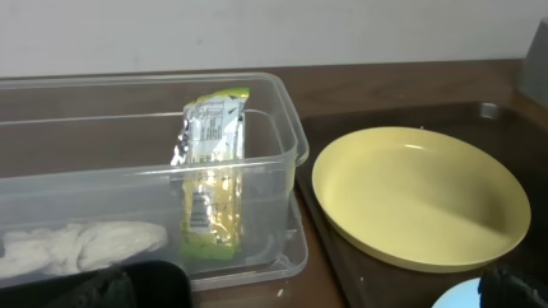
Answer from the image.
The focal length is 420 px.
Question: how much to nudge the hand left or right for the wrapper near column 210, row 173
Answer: Left by 5.4 centimetres

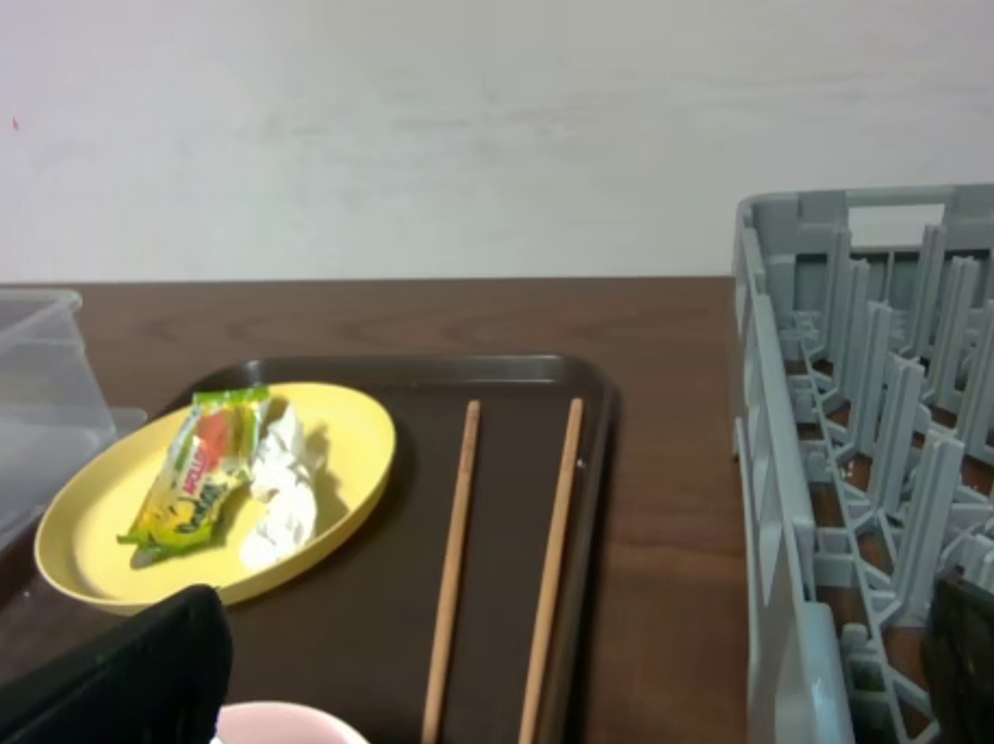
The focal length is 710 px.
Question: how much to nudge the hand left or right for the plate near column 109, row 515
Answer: Left by 25.0 centimetres

